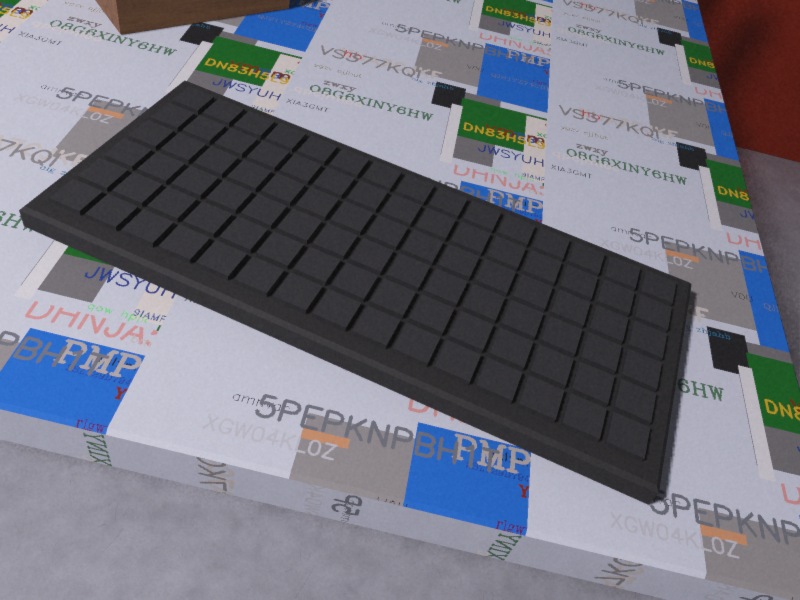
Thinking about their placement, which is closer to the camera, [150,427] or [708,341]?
[150,427]

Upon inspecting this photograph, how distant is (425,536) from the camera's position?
0.947ft

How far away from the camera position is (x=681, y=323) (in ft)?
1.123

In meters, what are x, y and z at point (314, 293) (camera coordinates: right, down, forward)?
(-0.038, -0.003, 0.310)

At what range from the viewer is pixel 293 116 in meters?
0.420

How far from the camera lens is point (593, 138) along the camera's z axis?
461 millimetres

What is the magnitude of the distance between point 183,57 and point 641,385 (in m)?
0.332

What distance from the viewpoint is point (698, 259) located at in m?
0.398

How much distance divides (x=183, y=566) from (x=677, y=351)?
3.245 ft

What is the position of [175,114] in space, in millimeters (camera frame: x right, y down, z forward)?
(-119, -98, 375)

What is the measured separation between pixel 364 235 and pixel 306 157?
6.2 centimetres

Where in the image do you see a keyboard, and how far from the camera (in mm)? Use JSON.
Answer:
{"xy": [388, 279], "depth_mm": 327}

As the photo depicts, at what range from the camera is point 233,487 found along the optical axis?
0.937 feet

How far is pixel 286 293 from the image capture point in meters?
0.307

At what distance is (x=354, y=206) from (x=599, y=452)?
0.537ft

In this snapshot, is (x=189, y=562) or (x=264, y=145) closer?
(x=264, y=145)

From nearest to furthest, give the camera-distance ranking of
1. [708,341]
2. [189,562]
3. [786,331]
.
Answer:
1. [708,341]
2. [189,562]
3. [786,331]

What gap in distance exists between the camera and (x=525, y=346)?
1.022 ft
